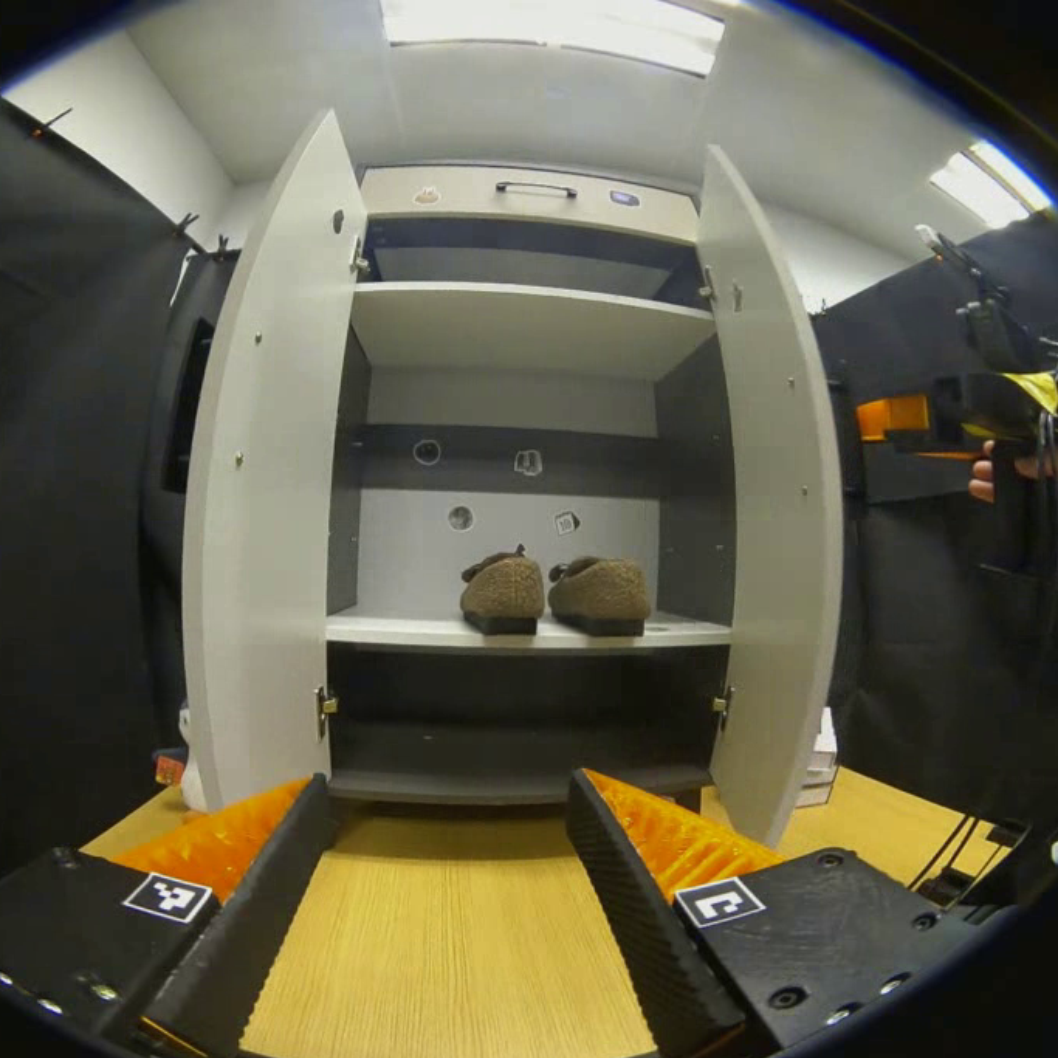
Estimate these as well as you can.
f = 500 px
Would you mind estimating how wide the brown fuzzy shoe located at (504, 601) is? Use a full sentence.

Width-wise, the brown fuzzy shoe located at (504, 601) comes in at 0.081 m.

